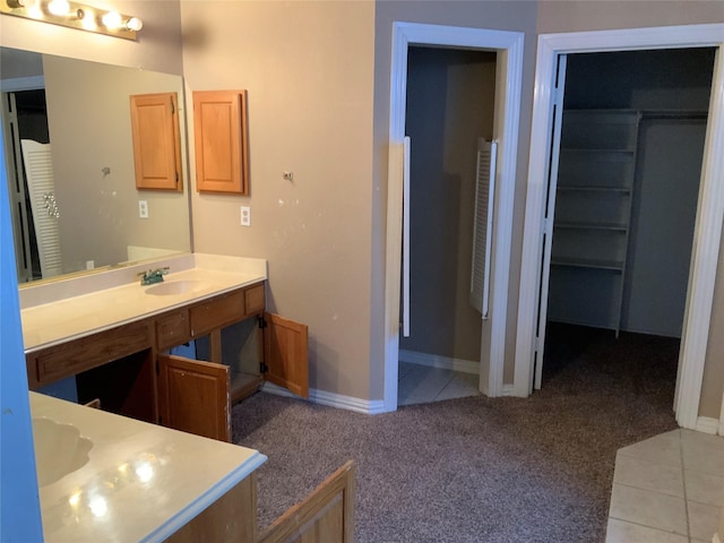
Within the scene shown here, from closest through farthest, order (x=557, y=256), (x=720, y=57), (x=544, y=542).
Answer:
1. (x=544, y=542)
2. (x=720, y=57)
3. (x=557, y=256)

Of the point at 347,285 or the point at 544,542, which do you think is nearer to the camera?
the point at 544,542

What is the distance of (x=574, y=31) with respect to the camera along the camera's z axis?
121 inches

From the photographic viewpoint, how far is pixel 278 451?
9.30ft

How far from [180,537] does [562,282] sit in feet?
15.4

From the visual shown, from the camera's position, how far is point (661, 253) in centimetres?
468

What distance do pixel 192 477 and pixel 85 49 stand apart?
253 cm

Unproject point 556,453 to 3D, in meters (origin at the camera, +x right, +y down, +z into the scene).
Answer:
(0.98, 0.91, 2.85)

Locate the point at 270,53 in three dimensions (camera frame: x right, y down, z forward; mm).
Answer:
(-513, -1228, 3189)

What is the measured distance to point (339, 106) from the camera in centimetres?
306

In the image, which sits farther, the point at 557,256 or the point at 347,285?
the point at 557,256

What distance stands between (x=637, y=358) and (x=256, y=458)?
3822mm

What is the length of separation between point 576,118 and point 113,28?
364 centimetres

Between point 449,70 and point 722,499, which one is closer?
point 722,499

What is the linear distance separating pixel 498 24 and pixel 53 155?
2379 mm

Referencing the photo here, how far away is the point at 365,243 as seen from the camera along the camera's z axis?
10.3 feet

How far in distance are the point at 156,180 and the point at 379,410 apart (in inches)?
73.2

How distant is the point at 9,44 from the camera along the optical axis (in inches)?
96.0

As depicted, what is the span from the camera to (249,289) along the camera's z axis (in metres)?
3.30

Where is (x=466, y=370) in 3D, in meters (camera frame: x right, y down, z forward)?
(0.74, 0.70, 3.98)

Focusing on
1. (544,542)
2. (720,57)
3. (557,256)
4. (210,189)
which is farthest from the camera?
(557,256)

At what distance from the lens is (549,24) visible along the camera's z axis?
3.11 m

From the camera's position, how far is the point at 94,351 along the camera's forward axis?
2.34 m
